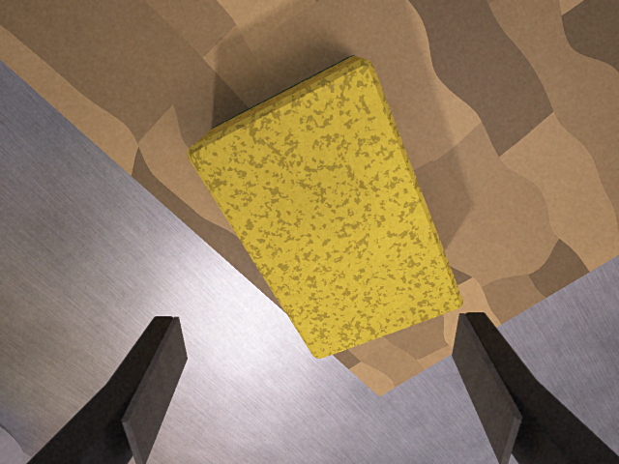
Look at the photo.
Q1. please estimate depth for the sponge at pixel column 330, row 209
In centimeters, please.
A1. I'd estimate 15.0 centimeters.

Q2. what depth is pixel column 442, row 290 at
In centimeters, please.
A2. 16.6 centimeters, roughly.

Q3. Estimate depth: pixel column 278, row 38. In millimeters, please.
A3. It's about 160 millimeters away.

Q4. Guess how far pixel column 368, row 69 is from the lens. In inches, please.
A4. It's 5.1 inches away.

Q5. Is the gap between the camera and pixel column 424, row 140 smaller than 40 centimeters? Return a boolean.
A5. True

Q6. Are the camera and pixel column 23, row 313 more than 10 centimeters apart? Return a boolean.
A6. True

